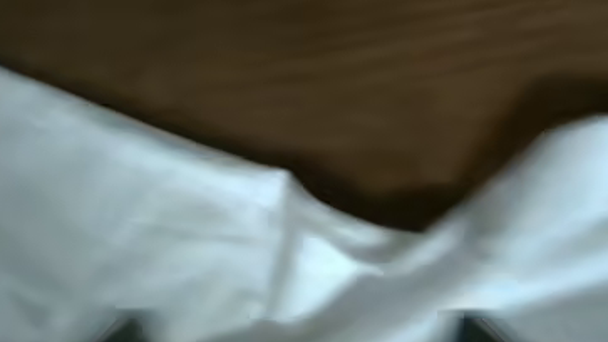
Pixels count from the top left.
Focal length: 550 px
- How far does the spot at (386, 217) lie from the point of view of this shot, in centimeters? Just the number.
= 18.9
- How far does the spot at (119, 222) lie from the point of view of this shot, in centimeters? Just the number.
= 23.2
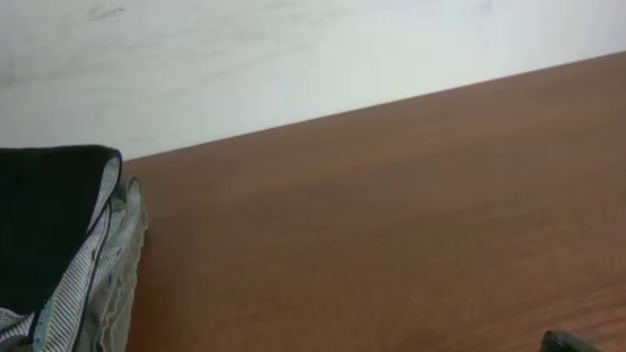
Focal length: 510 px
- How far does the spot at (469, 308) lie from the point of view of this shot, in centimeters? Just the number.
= 34.3
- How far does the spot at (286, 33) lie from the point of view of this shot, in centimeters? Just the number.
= 60.8
